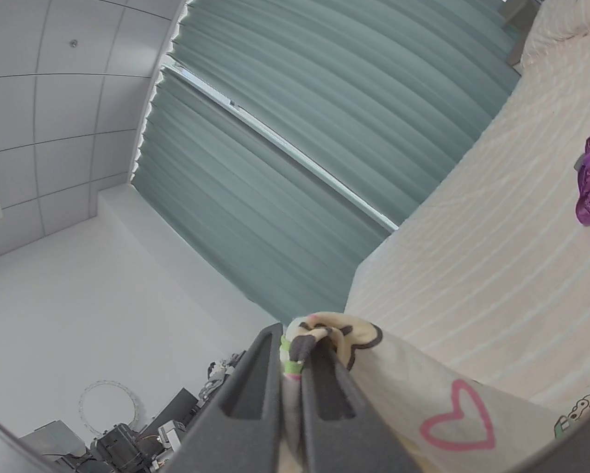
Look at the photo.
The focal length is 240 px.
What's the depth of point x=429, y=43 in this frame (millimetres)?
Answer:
1096 millimetres
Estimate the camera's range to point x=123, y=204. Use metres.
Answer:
2.377 metres
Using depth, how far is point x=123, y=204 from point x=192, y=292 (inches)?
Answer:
52.7 inches
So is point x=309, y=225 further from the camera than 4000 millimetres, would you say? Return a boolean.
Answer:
false
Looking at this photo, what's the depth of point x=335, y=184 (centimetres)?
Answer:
166.1 centimetres
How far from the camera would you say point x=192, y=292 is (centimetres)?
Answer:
224.9 centimetres
